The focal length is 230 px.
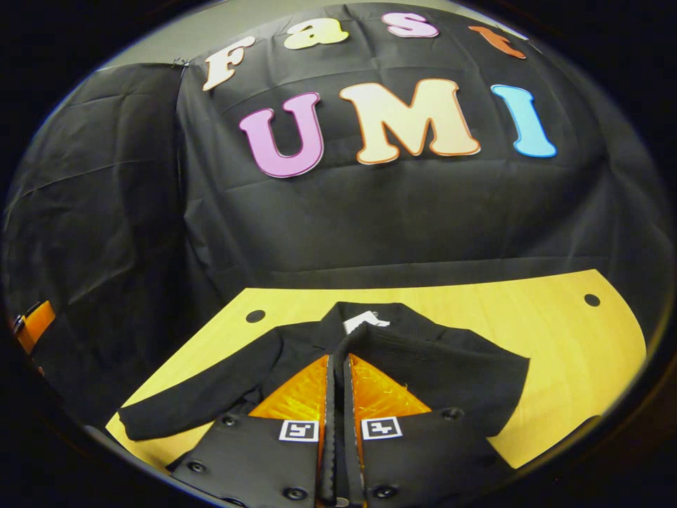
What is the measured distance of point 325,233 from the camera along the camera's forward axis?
29.73 inches

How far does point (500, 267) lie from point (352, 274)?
0.510m

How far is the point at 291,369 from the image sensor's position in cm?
32.6

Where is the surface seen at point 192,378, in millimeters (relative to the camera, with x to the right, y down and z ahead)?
(-269, 251, 302)

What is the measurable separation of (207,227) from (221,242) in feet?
0.287

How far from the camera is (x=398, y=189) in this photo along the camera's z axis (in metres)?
0.641

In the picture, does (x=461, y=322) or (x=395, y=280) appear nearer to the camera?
(x=461, y=322)

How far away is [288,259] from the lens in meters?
0.828

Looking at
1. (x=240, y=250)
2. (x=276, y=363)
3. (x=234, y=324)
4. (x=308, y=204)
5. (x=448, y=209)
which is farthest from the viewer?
(x=240, y=250)

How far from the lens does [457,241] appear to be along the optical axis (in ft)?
2.129

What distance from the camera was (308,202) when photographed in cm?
72.8

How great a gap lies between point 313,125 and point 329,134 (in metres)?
0.067

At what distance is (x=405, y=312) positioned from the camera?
0.454m

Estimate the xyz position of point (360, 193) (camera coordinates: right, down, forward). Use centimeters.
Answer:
(6.7, -20.6, 67.4)

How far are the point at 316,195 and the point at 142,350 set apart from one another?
828 mm

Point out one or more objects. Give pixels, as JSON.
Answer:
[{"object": "black garment", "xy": [422, 367]}, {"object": "yellow wooden table", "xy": [563, 352]}, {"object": "white label", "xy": [353, 323]}]

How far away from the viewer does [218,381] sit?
0.303 meters

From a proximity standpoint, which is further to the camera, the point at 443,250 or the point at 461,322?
the point at 443,250
